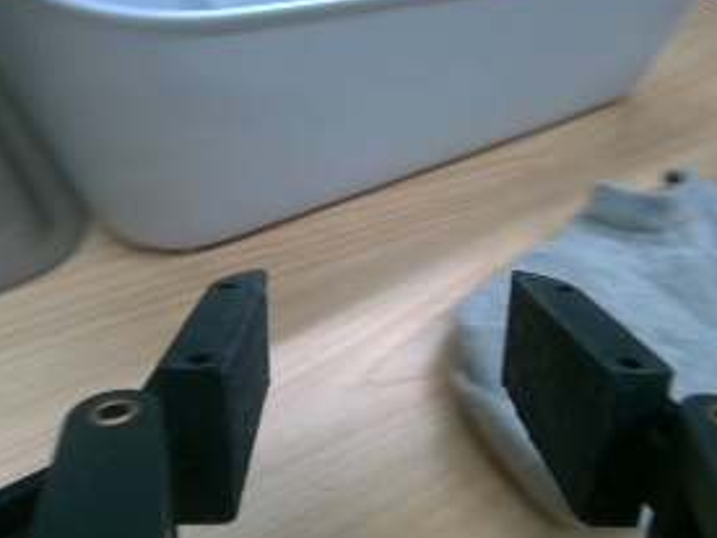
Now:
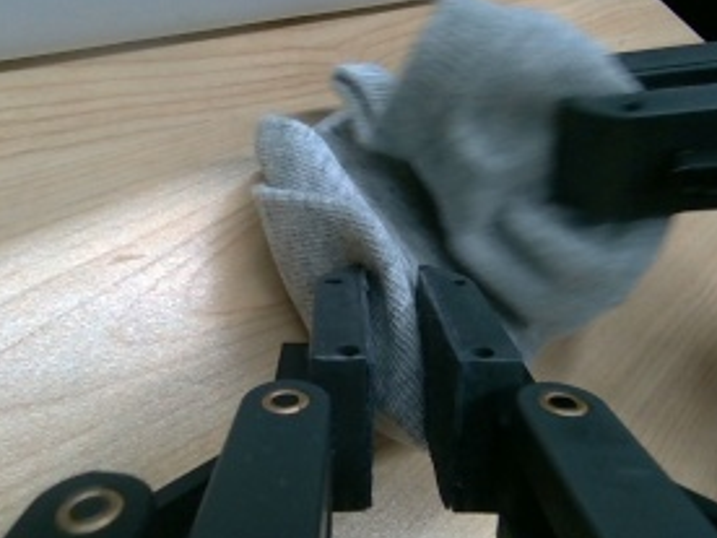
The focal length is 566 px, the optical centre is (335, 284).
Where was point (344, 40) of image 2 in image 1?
[548, 146]
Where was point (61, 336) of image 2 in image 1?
[422, 343]
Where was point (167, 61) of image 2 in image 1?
[438, 179]
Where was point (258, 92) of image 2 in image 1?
[498, 191]
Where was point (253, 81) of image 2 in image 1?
[493, 185]
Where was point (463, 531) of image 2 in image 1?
hidden
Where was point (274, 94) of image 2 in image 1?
[509, 192]
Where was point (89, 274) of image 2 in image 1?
[428, 309]
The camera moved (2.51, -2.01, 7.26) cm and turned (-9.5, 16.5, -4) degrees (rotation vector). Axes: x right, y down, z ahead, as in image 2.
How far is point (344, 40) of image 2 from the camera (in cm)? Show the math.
In image 1: (548, 146)
Lens distortion: small
With the camera's turn undone = (548, 146) rotated by (9.5, -16.5, 4) degrees = (394, 64)
Disparity in x = 394 - 344 = 50 px
Pixels from centre = 394 - 335 = 59 px
Depth = (focal length * move right - pixels from centre * move ahead) / disparity = (566 * 2.51 - 59 * 7.26) / 50 = (1420.66 - 428.34) / 50 = 992.32 / 50 = 19.8 cm
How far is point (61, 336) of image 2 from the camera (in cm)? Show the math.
In image 1: (422, 343)
Lens distortion: small
With the camera's turn undone = (422, 343) rotated by (9.5, -16.5, 4) degrees = (257, 248)
Disparity in x = 257 - 61 = 196 px
Pixels from centre = 257 - 335 = -78 px
Depth = (focal length * move right - pixels from centre * move ahead) / disparity = (566 * 2.51 - (-78) * 7.26) / 196 = (1420.66 - (-566.28)) / 196 = 1986.94 / 196 = 10.1 cm
